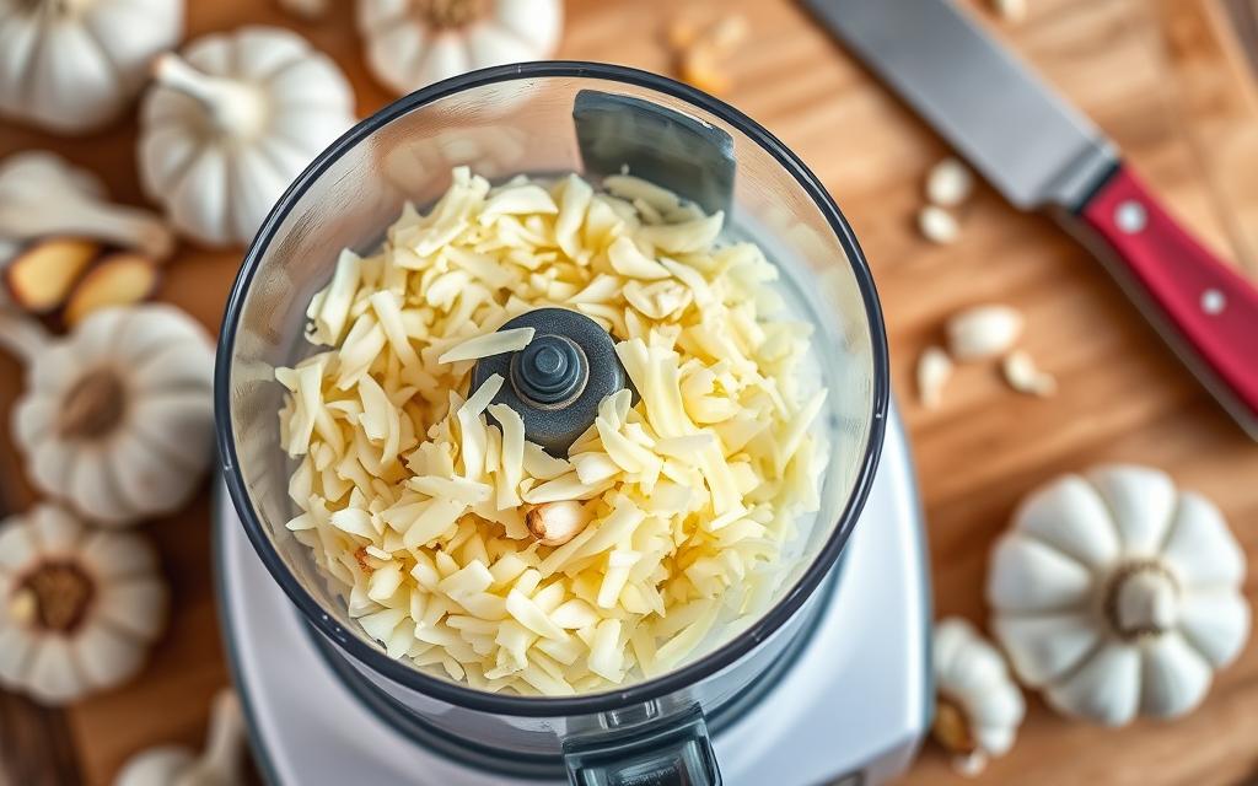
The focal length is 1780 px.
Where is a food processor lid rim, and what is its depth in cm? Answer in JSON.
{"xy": [632, 689], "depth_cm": 31.0}
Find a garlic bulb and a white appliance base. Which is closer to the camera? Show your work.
Garlic bulb: pixel (1118, 595), depth ~ 41.9 cm
White appliance base: pixel (774, 742), depth ~ 37.7 cm
Compare the depths: 37.7 < 41.9
Answer: white appliance base
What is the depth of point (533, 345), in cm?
31.8
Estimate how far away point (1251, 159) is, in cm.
45.4
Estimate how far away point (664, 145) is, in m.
0.353
